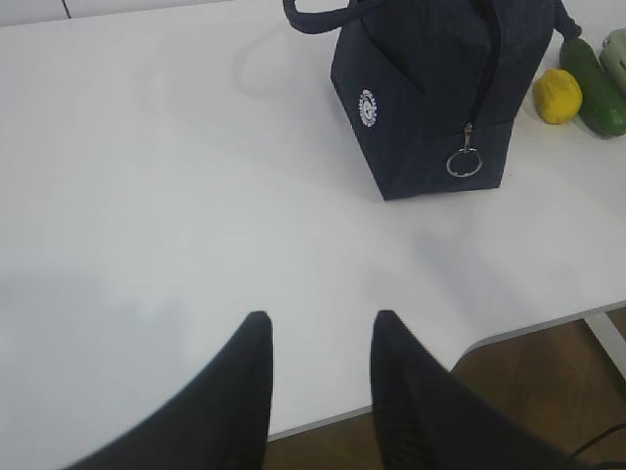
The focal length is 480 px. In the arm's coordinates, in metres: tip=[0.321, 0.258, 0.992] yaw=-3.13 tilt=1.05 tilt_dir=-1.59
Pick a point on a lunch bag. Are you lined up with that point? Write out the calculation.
Lunch bag: pixel (422, 88)
Going straight down, the gripper lands: below the picture
Error right in the picture ≈ 0.079 m
Error up in the picture ≈ 0.245 m
Picture right, in the arm's axes = (cos(yaw), sin(yaw)) = (cos(-3.13), sin(-3.13)) = (-1.000, -0.012)
Picture up, in the arm's axes = (-sin(yaw), cos(yaw)) = (0.012, -1.000)
Move = error right × picture right + error up × picture up = 0.079 × (-1.000, -0.012) + 0.245 × (0.012, -1.000) = (-0.076, -0.246) m
Target = tip + move = (0.321, 0.258) + (-0.076, -0.246) = (0.245, 0.012) m
Length of the move = √((-0.076)² + (-0.246)²) = 0.257 m
Lined up (within 0.02 m)? 0.257 ≥ 0.02, so no
